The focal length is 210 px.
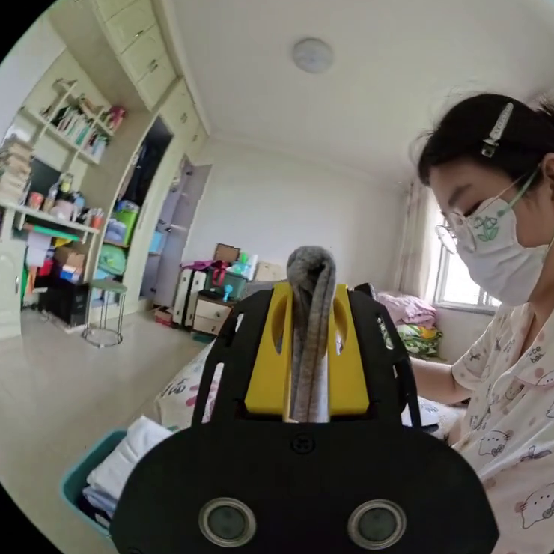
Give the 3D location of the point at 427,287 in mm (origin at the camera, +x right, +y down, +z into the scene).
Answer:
(2687, 194, 3161)

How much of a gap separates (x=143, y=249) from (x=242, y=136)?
3.16 meters

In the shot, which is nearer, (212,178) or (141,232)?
(141,232)

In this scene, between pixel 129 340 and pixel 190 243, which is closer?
pixel 129 340

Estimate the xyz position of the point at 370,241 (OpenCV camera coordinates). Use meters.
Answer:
(2.055, -0.795, 4.287)

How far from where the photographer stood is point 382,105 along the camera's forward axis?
242.0 centimetres

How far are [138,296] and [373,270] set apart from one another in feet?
16.05

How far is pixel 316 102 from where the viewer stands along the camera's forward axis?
9.203 feet

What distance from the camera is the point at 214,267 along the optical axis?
12.431 ft

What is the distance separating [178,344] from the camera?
298.6 cm

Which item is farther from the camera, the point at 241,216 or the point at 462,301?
the point at 241,216

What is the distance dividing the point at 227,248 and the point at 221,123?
2.75m

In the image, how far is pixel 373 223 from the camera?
4287 millimetres

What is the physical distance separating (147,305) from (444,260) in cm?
607.4

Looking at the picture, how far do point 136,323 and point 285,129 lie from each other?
455.4 cm

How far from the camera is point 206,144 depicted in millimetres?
4297

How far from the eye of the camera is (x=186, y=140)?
3530mm

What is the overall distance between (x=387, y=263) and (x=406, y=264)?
53.8 cm

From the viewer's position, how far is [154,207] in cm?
339.3

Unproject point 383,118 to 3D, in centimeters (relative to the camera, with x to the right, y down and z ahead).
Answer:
(170.2, -271.9, 265.9)

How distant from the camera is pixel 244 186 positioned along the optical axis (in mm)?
4294
